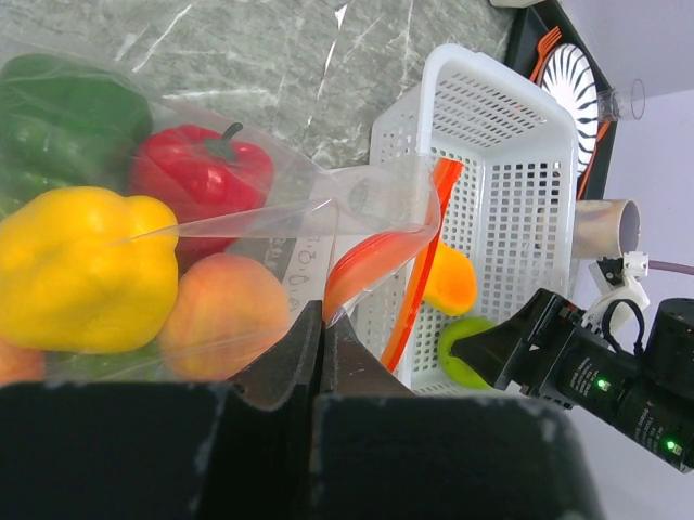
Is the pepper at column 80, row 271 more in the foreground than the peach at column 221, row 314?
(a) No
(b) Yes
(b)
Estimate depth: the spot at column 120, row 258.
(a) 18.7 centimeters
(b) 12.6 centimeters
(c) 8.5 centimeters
(a)
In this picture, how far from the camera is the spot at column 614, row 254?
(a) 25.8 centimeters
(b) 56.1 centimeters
(b)
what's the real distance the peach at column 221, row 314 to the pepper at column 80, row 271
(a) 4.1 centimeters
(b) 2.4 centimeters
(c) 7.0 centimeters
(c)
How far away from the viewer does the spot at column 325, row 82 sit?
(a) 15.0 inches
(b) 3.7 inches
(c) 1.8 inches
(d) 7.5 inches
(a)
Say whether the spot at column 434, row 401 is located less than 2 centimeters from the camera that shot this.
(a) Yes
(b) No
(b)
